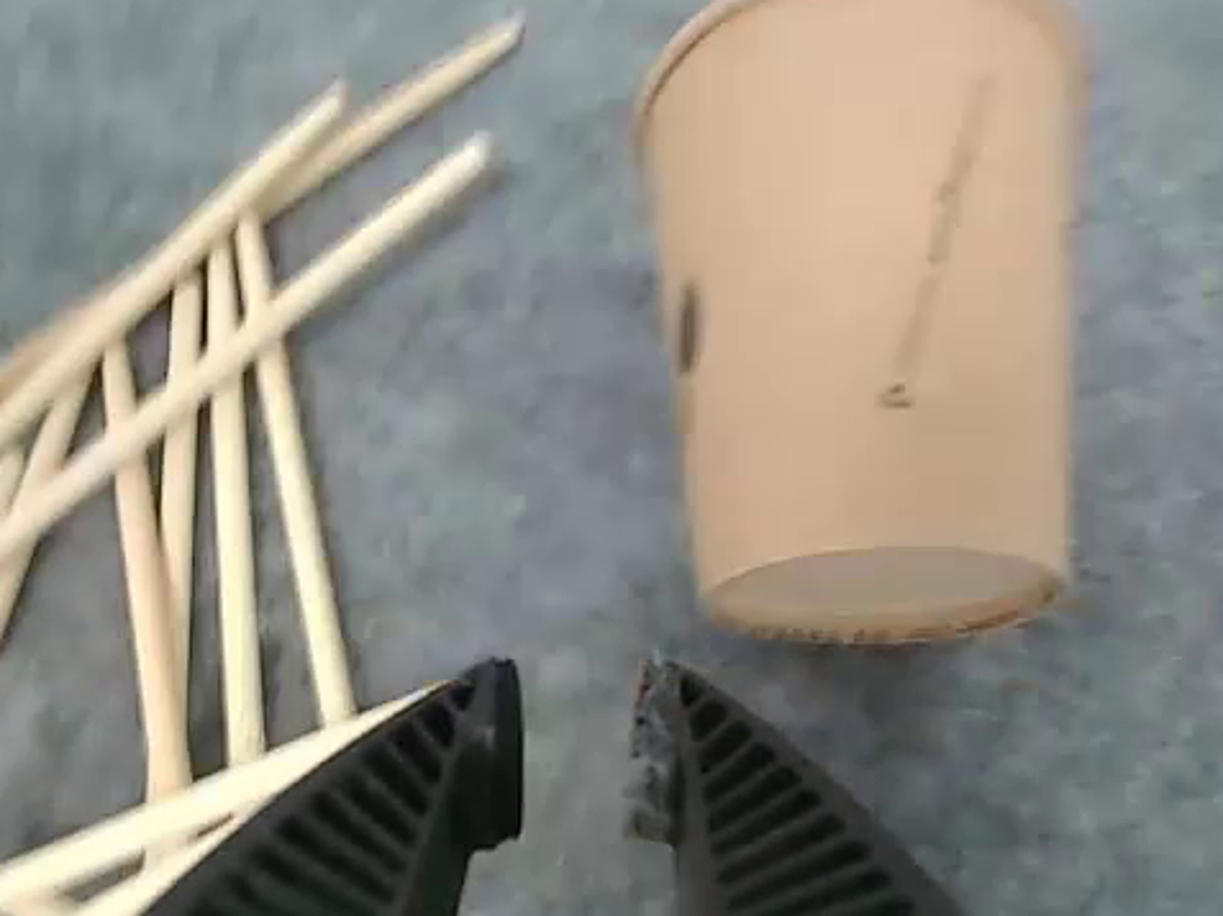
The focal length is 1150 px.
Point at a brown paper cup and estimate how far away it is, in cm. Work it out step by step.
Position in the image: (857, 129)
Endpoints: (662, 292), (1067, 292)
Size in pixels = 1067 - 662 = 405 px
Actual size: about 6.0 cm
Distance from the camera = focal length * actual size / size in pixels = 1150 * 6.0 / 405 = 17.0 cm
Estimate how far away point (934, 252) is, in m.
0.157
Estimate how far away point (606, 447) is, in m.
0.216
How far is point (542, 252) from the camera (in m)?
0.237
